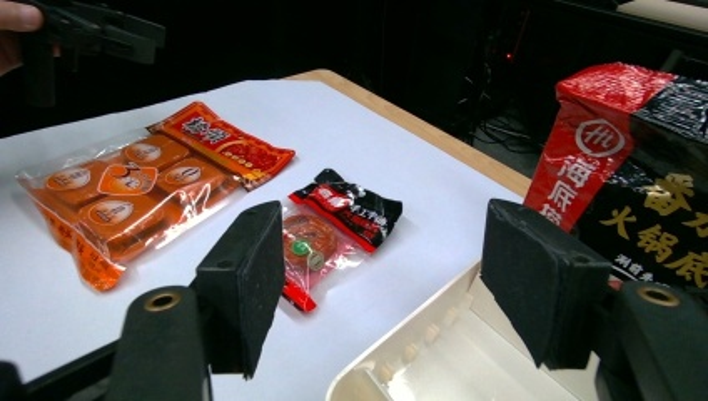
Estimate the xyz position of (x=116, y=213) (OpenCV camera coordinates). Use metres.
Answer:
(-0.224, 0.012, 0.340)

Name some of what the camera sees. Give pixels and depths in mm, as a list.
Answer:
- orange pack [142,189]: 370 mm
- tall red-and-black bag [635,182]: 211 mm
- small packet [334,221]: 366 mm

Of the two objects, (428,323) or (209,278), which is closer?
(209,278)

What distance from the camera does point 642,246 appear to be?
20.9 centimetres

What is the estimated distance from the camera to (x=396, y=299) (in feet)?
1.044

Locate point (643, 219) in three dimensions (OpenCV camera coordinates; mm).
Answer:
(168, 11, 208)

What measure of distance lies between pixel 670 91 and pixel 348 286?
257 mm

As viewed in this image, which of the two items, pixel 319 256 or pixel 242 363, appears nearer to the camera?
pixel 242 363

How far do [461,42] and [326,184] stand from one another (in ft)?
4.466

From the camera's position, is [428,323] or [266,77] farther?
[266,77]

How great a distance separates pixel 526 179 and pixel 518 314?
458 mm

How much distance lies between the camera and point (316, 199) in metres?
0.389

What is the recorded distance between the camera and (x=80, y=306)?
29.1cm

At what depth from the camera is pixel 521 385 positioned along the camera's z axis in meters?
0.268

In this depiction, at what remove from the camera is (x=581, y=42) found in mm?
1333

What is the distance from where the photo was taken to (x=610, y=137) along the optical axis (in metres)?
0.218

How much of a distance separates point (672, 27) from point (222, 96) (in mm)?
985

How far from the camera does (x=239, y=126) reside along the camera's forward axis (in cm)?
51.7
